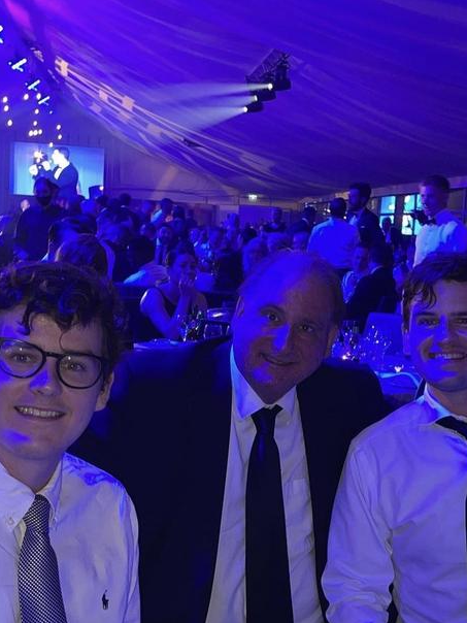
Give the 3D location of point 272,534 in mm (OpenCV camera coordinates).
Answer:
(84, 479, 1768)

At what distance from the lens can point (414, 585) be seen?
1726mm

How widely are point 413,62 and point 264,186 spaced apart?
16.5m

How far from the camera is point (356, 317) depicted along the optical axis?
612 centimetres

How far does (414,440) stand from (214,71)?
9.26 meters

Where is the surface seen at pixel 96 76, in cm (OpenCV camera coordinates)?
(-221, -378, 1360)

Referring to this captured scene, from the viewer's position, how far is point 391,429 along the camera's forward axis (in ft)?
5.86

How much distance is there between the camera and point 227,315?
5570 mm

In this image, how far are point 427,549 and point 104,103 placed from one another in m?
16.5

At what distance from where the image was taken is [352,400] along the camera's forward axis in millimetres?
1982

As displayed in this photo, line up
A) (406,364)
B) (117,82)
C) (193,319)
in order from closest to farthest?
(406,364), (193,319), (117,82)

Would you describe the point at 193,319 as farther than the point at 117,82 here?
No

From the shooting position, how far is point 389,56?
264 inches

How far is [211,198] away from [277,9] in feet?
65.0

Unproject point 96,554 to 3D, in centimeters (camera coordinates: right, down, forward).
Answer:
(-22, 40, 134)

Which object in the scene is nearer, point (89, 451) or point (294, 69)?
point (89, 451)

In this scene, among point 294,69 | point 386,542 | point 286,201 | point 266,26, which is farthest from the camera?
point 286,201

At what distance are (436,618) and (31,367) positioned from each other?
101 cm

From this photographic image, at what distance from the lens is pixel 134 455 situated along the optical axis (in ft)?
5.96

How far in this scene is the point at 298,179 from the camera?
1957 centimetres

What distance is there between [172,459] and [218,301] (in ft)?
20.4

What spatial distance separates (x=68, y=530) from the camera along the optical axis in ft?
4.33
